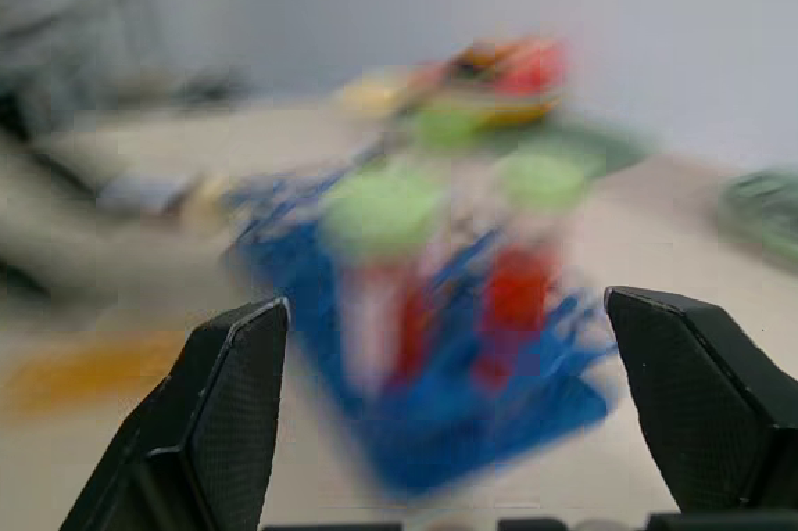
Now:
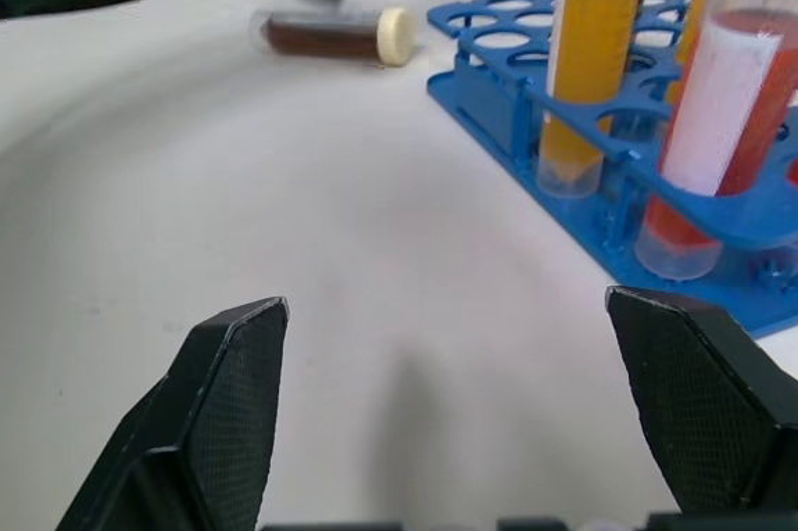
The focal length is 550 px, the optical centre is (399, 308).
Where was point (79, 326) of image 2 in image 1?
out of view
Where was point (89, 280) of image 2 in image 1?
out of view
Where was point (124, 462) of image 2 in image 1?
on the gripper
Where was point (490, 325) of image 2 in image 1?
hidden
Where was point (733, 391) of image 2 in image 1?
on the gripper
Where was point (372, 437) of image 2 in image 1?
out of view
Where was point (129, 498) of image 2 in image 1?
on the gripper
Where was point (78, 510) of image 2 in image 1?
on the gripper
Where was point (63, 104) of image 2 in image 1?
out of view
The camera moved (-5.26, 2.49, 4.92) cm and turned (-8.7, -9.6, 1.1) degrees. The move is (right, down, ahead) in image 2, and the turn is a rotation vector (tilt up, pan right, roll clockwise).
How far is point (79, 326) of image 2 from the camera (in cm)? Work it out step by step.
Match in image 1: out of view, so can't triangulate
Estimated depth ≈ 19.9 cm
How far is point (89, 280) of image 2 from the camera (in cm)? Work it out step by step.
Match in image 1: out of view, so can't triangulate
Estimated depth ≈ 21.8 cm
